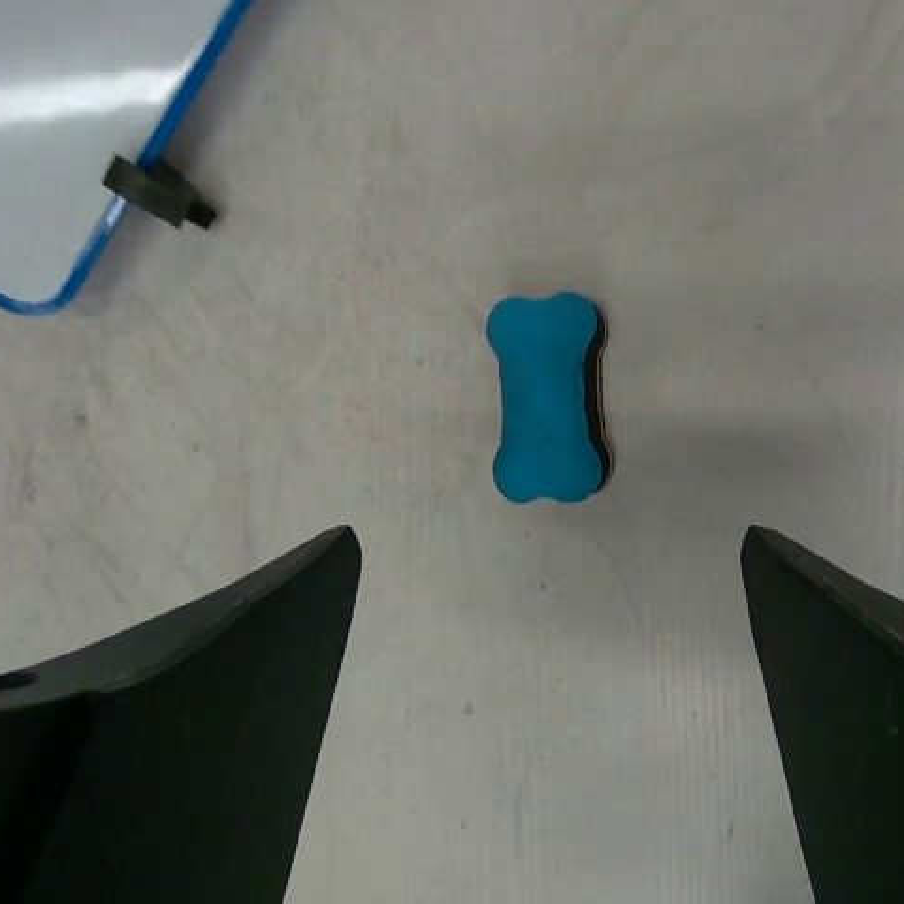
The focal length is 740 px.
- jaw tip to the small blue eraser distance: 11cm.
